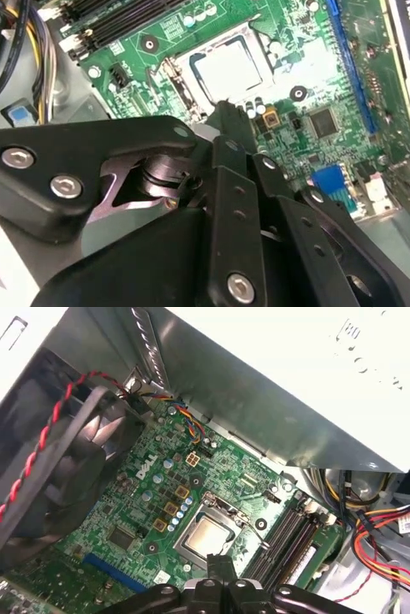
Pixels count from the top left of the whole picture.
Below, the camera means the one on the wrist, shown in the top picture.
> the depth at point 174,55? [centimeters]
About 22.2 centimeters
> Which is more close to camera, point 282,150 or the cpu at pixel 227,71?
The cpu at pixel 227,71
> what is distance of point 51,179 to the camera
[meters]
About 0.073 meters
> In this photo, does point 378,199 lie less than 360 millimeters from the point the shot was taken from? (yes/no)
Yes
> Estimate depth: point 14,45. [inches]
About 8.3 inches
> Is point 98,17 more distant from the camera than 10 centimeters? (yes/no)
Yes
